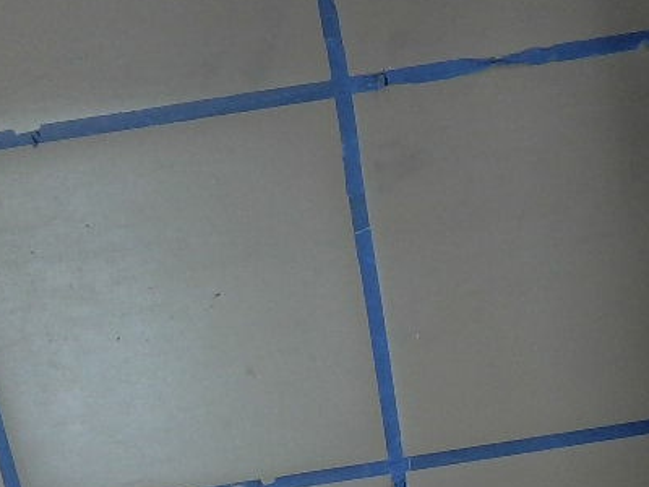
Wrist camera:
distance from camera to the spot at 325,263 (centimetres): 45.8
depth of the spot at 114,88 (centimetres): 44.5
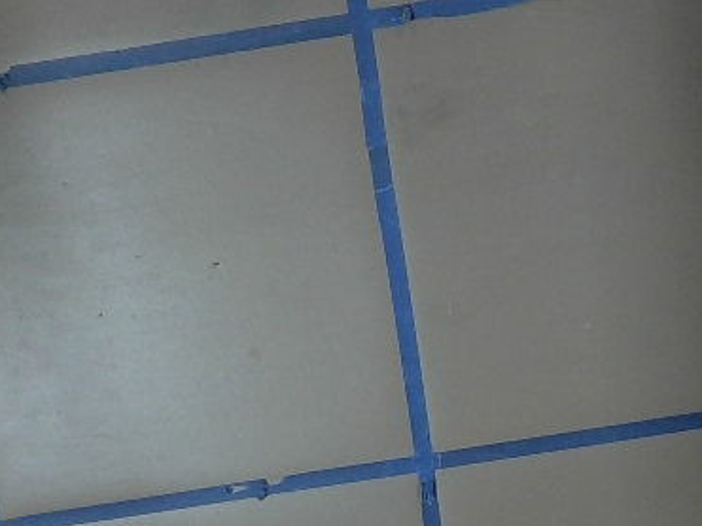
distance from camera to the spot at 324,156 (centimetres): 44.9
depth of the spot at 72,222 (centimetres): 45.9
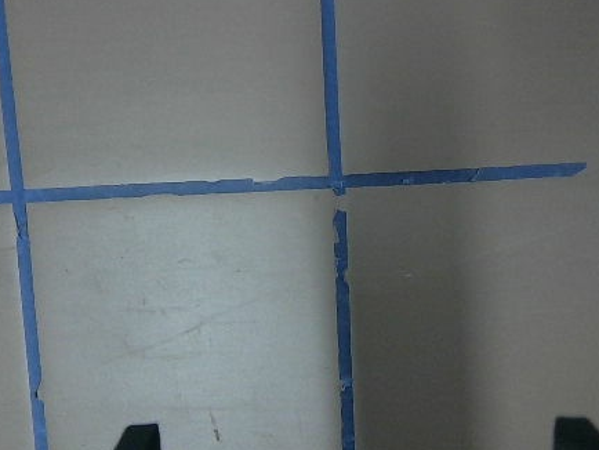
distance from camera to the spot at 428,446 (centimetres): 50.7
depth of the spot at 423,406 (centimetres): 50.2
